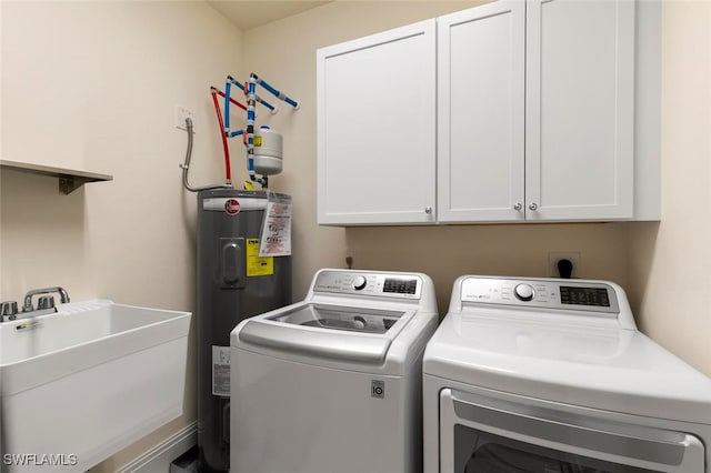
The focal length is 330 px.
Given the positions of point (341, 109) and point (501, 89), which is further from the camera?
point (341, 109)

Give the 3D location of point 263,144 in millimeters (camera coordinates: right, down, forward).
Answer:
(-508, -508, 1815)

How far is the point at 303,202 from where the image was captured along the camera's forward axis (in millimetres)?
2113

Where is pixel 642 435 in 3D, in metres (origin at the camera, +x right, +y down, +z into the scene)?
(0.63, 0.44, 0.72)

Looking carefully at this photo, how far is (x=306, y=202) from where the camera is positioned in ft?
6.91

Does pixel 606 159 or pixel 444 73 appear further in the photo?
pixel 444 73

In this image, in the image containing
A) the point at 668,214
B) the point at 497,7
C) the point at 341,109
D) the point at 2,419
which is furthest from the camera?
the point at 341,109

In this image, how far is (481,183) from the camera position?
1367mm

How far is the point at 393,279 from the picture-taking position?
1567mm

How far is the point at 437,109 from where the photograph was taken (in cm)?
143

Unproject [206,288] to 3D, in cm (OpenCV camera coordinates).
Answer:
(-77, 27, 169)

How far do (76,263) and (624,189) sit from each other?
216 centimetres

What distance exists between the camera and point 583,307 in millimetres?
1254

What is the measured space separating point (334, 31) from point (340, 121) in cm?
81

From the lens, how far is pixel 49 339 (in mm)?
1146

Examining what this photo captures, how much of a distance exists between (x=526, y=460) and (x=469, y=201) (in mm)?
908

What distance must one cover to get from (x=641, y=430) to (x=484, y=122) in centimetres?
110

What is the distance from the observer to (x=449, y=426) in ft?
2.97

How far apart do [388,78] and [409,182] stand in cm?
50

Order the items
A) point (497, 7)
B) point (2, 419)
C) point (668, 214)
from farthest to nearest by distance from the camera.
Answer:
1. point (497, 7)
2. point (668, 214)
3. point (2, 419)

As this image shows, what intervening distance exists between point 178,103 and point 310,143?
30.2 inches

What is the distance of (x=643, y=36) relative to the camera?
1.15 meters

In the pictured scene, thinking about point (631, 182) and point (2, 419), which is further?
point (631, 182)
